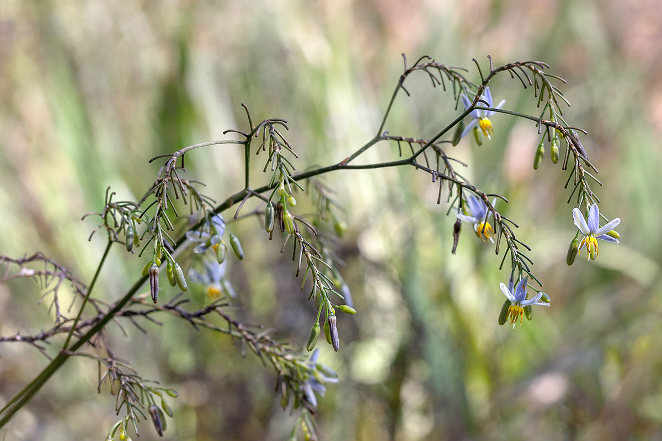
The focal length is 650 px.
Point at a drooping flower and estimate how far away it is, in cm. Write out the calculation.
Position in the image: (318, 378)
Opposite edges: (313, 407), (319, 350)
Apparent size = sqrt((319 - 313)**2 + (407 - 350)**2) = 57 px
Physical size ~ 1.8 cm
Depth = focal length * physical size / apparent size = 650 * 1.8 / 57 = 20.5 cm
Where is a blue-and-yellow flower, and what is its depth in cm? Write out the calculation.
Position in the image: (593, 230)
Opposite edges: (590, 205), (597, 256)
Apparent size = sqrt((597 - 590)**2 + (256 - 205)**2) = 51 px
Physical size ~ 1.3 cm
Depth = focal length * physical size / apparent size = 650 * 1.3 / 51 = 16.6 cm
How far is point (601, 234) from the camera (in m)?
0.173
